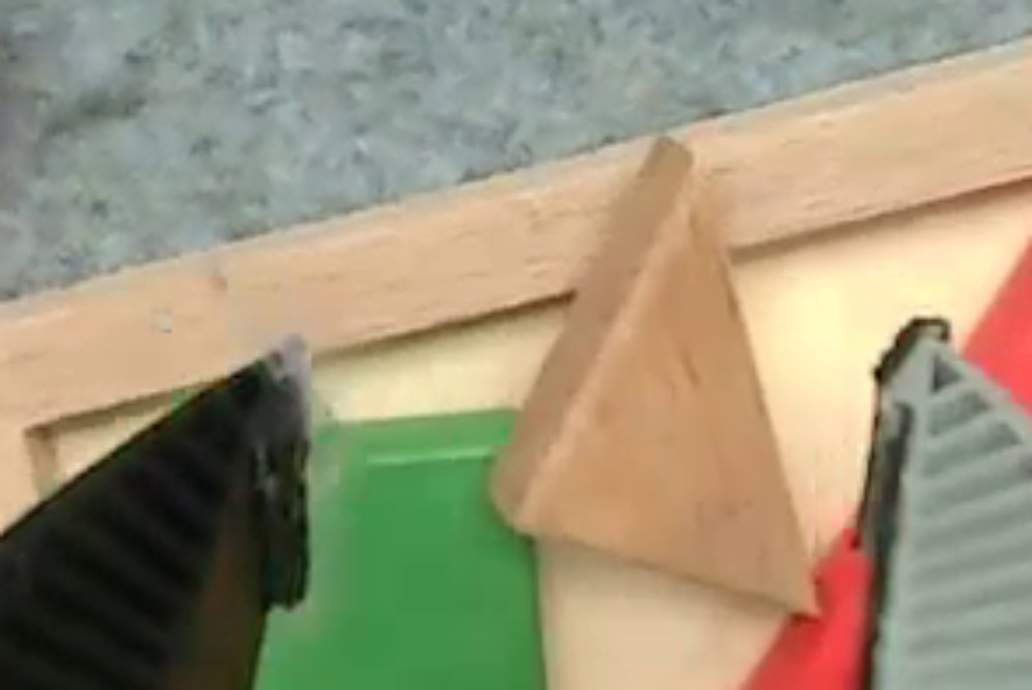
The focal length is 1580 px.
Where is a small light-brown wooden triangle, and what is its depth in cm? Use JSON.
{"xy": [641, 453], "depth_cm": 13.7}
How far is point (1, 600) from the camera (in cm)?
9.8
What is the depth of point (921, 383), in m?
0.115
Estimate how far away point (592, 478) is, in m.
0.137
